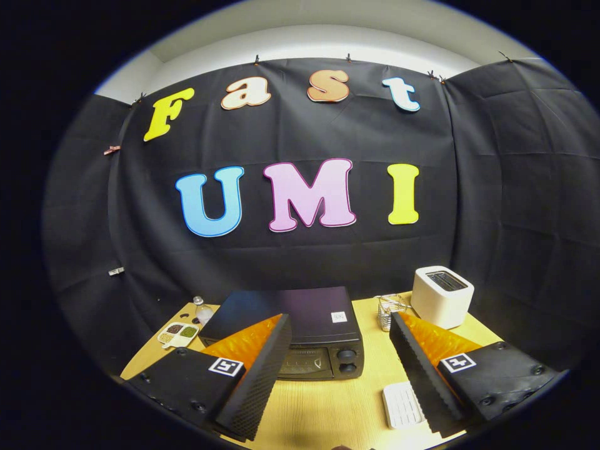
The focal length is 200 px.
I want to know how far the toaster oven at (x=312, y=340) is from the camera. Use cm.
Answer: Maybe 30.2 centimetres.
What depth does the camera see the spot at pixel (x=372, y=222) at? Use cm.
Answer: Approximately 83.7 centimetres.
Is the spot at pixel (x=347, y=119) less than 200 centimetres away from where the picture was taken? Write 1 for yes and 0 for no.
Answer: 1
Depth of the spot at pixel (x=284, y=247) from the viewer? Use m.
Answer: It's 0.844 metres away.
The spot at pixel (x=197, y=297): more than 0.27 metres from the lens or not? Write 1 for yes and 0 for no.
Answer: 1
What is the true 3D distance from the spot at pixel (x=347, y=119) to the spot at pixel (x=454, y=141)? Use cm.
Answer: ~62.7 centimetres
